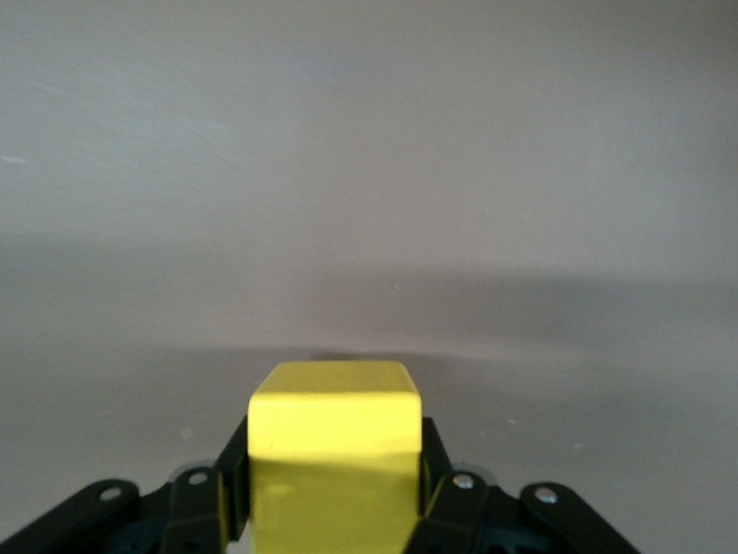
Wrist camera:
Question: i need the depth for the yellow block seen at (334,446)
Answer in centimeters. Roughly is fine. Return JSON.
Answer: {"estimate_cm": 13}

Question: quick q: point (668,102) under 8 cm from the cam? Return JSON.
Answer: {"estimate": false}

Question: What's the depth to point (349,223) (centimeters)? Roughly is fine. Return JSON.
Answer: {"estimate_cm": 20}

Question: How far does point (376,203) lie from the point of view of this shot (centimeters)? Roughly is fine. Return JSON.
Answer: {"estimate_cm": 20}

Question: From the camera's point of view, is point (96,54) more than 30 cm away? Return JSON.
Answer: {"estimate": false}

Question: Depth to point (205,248), please. Answer in centimeters. Roughly is fine. Return JSON.
Answer: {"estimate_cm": 20}

Question: Depth to point (588,457), please. Answer in centimeters. Roughly is fine. Return JSON.
Answer: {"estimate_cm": 22}

Question: I need the actual distance from point (96,54) to the yellow block seen at (334,446), not the on-screen one. Answer in centimeters. Roughly is fine. Return JSON.
Answer: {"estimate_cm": 19}

